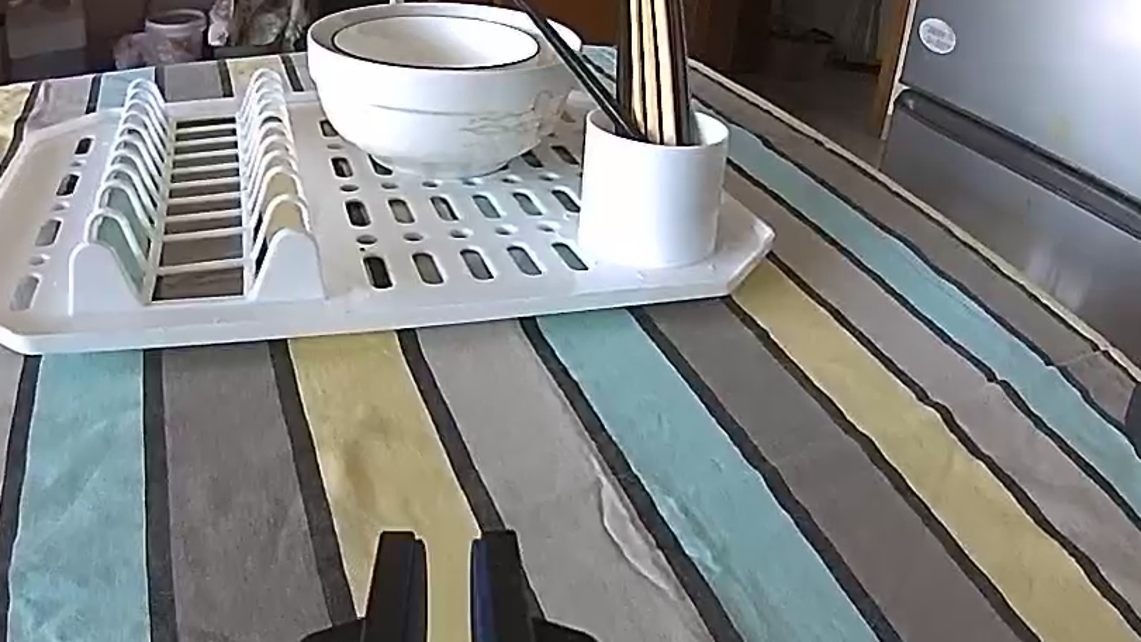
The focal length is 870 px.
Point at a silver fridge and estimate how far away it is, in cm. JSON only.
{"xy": [1103, 23], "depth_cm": 77.0}
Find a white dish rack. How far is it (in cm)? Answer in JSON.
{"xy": [142, 227], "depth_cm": 40.0}
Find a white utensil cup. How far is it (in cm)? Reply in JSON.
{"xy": [650, 202], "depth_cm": 38.0}
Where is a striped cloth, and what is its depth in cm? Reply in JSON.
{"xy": [846, 513], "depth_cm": 27.9}
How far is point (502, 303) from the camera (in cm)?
35.3
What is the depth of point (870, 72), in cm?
352.7
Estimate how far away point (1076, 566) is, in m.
0.25
